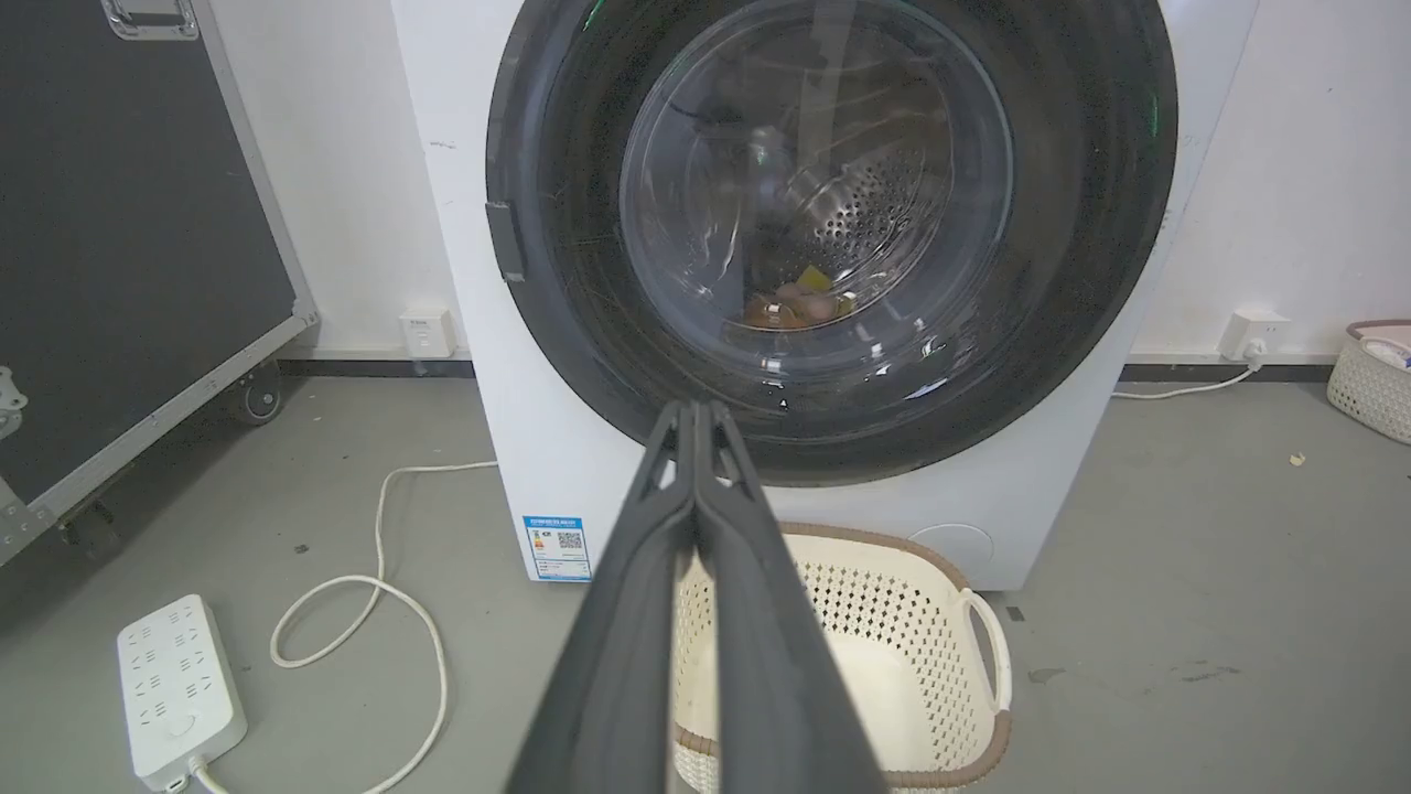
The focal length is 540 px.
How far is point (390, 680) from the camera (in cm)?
60.2
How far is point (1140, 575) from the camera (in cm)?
70.2
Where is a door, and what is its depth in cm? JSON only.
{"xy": [551, 330], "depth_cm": 45.9}
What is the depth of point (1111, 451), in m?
0.917
